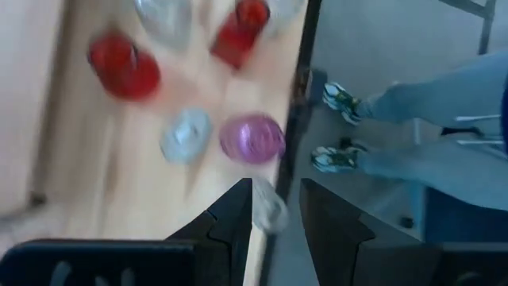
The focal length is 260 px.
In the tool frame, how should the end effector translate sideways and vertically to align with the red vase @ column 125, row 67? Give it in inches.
5.2in to the left, then 1.6in up
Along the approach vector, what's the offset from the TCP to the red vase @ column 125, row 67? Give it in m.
0.152m
